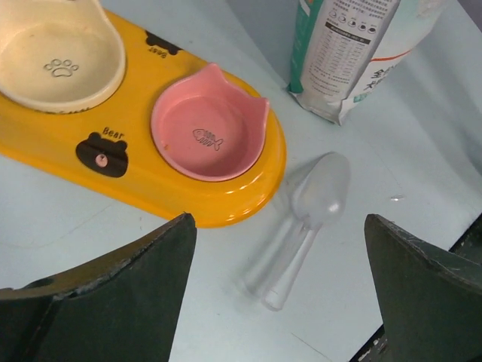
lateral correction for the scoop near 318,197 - Right.
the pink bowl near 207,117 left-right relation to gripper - Left.
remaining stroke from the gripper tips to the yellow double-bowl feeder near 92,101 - 19 cm.
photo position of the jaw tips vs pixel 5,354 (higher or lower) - Higher.
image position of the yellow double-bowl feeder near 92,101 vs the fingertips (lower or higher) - Higher.
